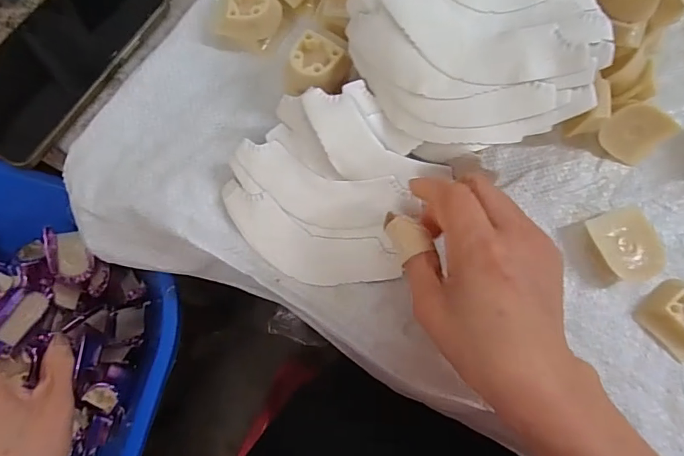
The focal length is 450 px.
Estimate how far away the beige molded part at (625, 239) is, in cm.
29.8
